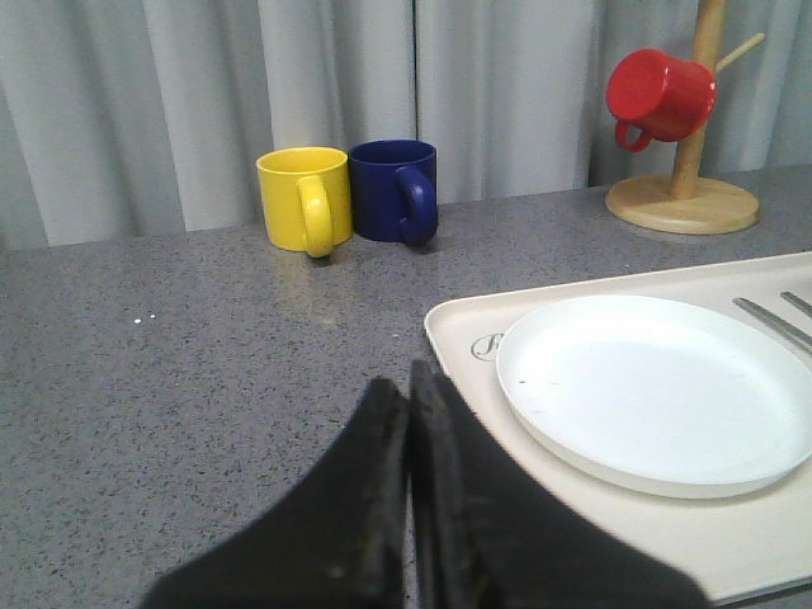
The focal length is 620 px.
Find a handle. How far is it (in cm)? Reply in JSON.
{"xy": [317, 216], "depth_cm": 55.3}
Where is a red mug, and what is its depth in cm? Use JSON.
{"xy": [661, 94], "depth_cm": 53.9}
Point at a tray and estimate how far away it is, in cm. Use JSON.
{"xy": [745, 546], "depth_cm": 29.1}
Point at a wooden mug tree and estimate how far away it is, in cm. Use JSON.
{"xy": [687, 203], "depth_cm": 64.7}
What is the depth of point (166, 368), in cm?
44.4
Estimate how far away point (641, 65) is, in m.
0.56
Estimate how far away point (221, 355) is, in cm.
45.4
